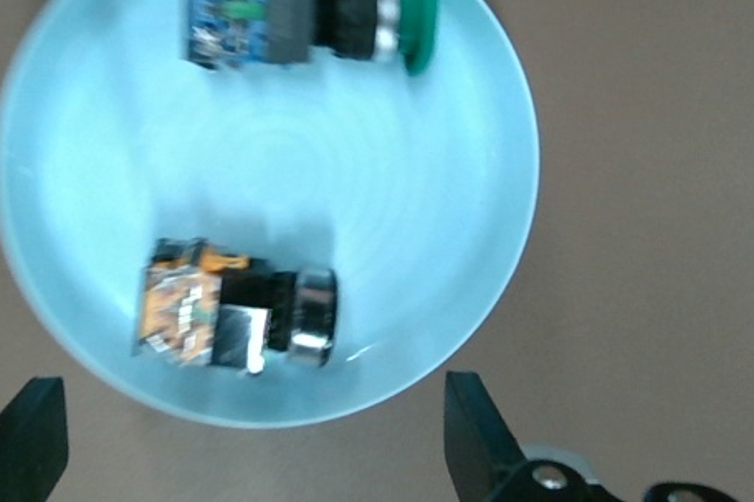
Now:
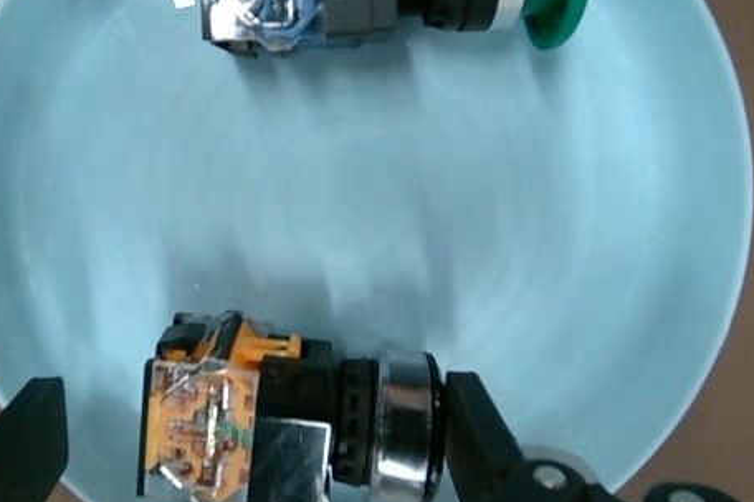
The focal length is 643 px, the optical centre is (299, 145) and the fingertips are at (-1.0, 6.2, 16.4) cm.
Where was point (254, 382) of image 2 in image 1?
[216, 283]
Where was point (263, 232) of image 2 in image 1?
[219, 184]
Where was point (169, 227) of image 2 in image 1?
[153, 177]
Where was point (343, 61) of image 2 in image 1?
[276, 73]
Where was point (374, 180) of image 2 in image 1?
[296, 154]
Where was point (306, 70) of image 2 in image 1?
[251, 77]
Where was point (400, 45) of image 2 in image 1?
[317, 64]
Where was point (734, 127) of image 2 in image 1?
[531, 131]
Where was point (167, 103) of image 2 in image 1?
[153, 94]
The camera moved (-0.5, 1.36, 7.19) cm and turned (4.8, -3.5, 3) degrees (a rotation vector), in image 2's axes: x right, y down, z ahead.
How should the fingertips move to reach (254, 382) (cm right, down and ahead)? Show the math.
Same point in image 1: (216, 283)
Lens distortion: small
Without the rotation = (216, 283) rotated by (-4.8, 3.5, -3) degrees = (263, 343)
Disparity in y = 343 - 382 = -39 px
Pixels from centre = 343 - 145 = 198 px
Depth = (focal length × move down - pixels from centre × move ahead) / disparity = (643 × 1.36 - 198 × 7.19) / (-39) = (874.48 - 1423.62) / (-39) = -549.14 / (-39) = 14.1 cm
Right of the camera = (x - centre x) × depth / focal length = (254 - 299) × 14.1 / 643 = -1.0 cm
Down from the camera = (y - centre y) × depth / focal length = (382 - 145) × 14.1 / 643 = 5.2 cm
Offset = (right, down, depth) - fingertips = (-1.0, 5.2, 14.1) - (-1.0, 6.2, 16.4) = (0.0, -1.0, -2.3) cm
Is that point where the fingertips would close? maybe
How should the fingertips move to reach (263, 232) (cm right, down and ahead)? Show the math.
Same point in image 1: (219, 184)
Lens distortion: small, but the shift is too small to rely on once the turn is undone
Depth ≈ 16.3 cm
Right of the camera = (x - centre x) × depth / focal length = (263 - 299) × 16.3 / 643 = -0.9 cm
Down from the camera = (y - centre y) × depth / focal length = (232 - 145) × 16.3 / 643 = 2.2 cm
Offset = (right, down, depth) - fingertips = (-0.9, 2.2, 16.3) - (-1.0, 6.2, 16.4) = (0.1, -4.0, -0.1) cm
Is that point where the fingertips would close? no
